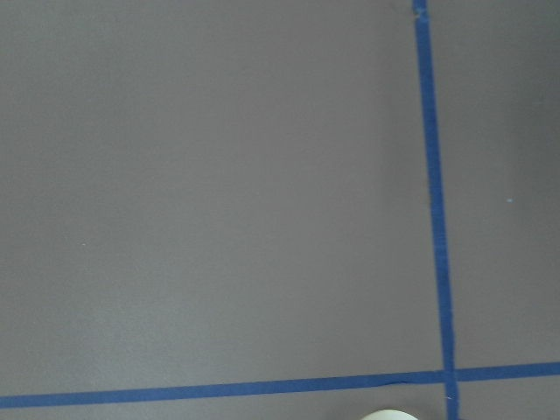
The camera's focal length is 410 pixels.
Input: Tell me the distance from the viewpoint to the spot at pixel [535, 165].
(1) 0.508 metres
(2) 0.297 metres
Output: 2
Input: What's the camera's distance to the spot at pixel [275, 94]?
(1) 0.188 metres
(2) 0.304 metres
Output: 2
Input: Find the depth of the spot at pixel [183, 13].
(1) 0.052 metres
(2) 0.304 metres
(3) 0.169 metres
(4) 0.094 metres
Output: 2
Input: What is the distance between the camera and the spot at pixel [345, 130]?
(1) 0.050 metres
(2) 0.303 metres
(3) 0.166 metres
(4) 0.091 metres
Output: 2
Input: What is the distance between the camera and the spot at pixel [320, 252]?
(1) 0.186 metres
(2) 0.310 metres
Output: 2
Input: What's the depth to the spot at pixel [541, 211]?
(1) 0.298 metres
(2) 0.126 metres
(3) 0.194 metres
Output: 1
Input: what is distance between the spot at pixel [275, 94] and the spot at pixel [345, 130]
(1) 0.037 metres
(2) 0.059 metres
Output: 2
